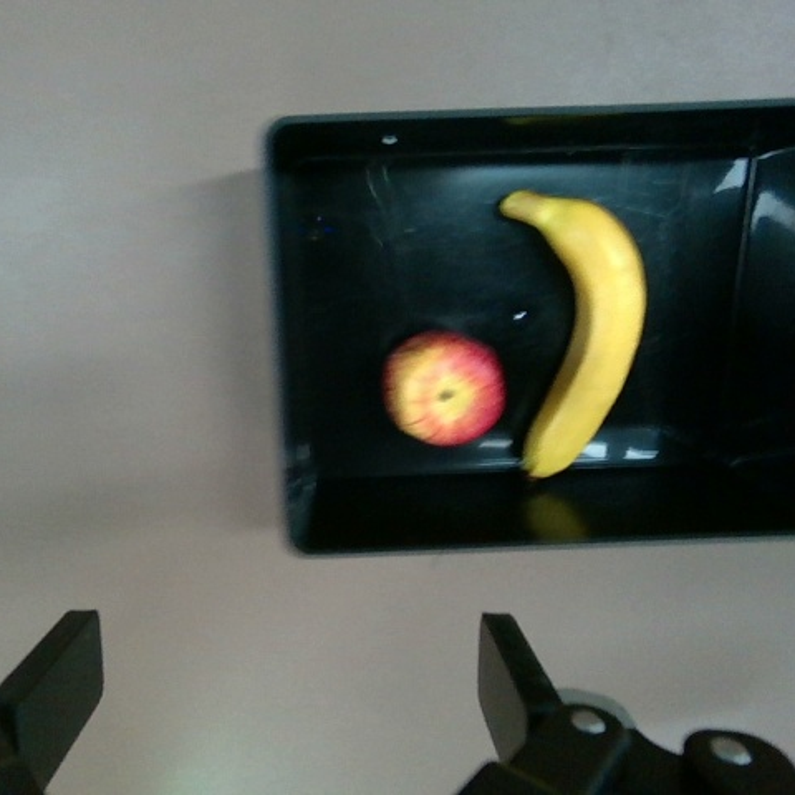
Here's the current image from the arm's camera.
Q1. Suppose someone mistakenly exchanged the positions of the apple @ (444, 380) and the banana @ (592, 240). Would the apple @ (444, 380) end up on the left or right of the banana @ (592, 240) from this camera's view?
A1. right

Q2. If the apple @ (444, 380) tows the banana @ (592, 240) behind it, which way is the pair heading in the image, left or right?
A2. left

